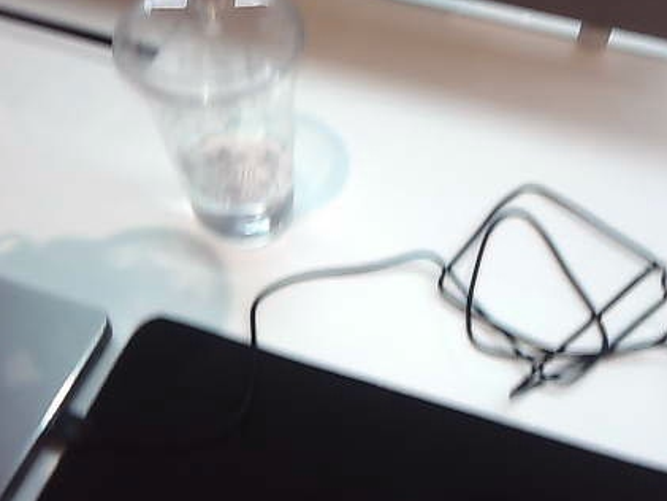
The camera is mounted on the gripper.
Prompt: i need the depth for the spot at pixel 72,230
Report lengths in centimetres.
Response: 47.3

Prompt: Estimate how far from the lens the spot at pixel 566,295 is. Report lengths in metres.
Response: 0.436

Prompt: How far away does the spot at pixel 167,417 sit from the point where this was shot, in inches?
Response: 15.5

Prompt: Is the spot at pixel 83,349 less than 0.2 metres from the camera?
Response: no

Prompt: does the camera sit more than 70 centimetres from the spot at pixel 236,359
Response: no

